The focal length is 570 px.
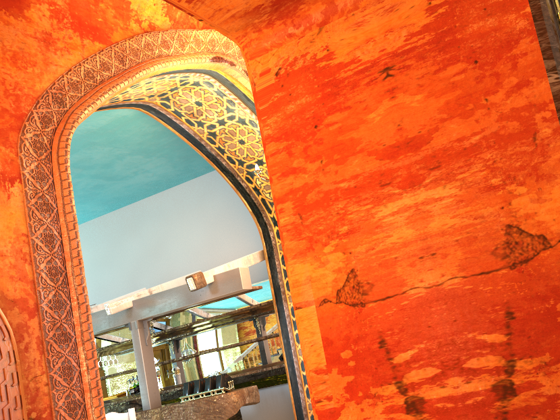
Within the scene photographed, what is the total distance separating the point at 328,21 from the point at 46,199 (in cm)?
252

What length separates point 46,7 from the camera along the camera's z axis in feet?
14.8

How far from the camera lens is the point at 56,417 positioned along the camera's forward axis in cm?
359

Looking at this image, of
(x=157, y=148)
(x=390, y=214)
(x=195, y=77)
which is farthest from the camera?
(x=157, y=148)

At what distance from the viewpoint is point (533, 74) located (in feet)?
5.62

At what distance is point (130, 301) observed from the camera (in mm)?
7602

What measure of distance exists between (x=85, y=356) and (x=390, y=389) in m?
2.48

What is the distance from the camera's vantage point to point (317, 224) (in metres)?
2.11

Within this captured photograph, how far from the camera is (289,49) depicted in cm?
226

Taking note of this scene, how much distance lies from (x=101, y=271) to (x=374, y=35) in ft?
29.4

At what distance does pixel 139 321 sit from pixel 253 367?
5.68 feet

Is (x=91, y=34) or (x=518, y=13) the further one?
(x=91, y=34)

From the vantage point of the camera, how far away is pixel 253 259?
761cm

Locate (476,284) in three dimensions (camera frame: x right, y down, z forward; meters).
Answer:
(0.62, 0.24, 1.74)

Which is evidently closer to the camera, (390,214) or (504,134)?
(504,134)

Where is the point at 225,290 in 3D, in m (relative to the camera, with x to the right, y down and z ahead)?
(-0.60, 0.93, 6.80)

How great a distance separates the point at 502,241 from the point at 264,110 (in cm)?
107

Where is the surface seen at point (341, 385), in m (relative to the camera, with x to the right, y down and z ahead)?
(0.22, 0.62, 1.99)

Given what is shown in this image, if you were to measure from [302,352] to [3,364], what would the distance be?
6.80ft

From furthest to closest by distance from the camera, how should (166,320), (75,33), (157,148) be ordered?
1. (166,320)
2. (157,148)
3. (75,33)

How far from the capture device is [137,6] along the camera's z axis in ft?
17.0

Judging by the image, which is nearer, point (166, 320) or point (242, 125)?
point (242, 125)

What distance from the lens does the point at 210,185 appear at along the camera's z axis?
9110 mm
